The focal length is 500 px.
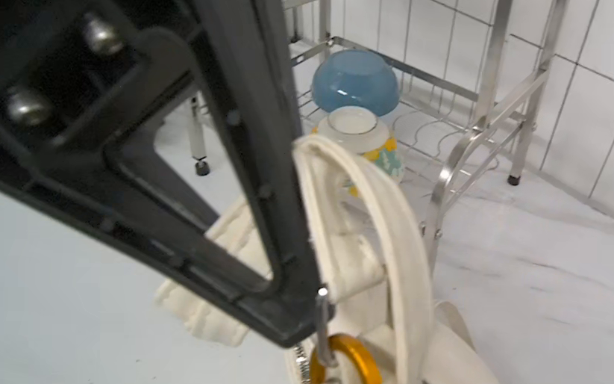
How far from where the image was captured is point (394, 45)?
0.79 meters

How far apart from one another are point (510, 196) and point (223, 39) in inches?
22.14

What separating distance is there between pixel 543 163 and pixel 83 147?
0.65 m

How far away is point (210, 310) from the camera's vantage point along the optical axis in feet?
0.44

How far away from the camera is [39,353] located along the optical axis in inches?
18.74

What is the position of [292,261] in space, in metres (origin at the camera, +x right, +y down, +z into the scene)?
(-0.002, 0.015, 0.114)

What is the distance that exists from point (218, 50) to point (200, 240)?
4.1cm

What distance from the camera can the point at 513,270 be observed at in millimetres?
505

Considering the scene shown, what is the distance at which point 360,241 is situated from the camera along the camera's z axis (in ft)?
0.37

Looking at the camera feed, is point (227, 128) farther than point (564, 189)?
No

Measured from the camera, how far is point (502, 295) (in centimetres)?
48.2

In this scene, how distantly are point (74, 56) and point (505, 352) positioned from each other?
0.43m

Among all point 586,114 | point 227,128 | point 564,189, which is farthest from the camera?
point 564,189

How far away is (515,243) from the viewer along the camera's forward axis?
0.53 m

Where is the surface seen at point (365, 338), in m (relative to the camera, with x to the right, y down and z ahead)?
(0.014, 0.033, 0.118)

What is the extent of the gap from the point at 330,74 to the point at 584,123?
324mm

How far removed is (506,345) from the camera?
1.449 feet

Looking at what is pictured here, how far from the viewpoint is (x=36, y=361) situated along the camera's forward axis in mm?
471

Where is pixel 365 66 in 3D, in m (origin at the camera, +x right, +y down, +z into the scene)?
(0.077, -0.143, 0.628)

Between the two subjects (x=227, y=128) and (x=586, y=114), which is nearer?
(x=227, y=128)

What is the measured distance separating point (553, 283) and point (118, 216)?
1.597 ft

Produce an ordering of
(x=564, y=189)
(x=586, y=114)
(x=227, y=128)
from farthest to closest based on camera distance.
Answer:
(x=564, y=189)
(x=586, y=114)
(x=227, y=128)
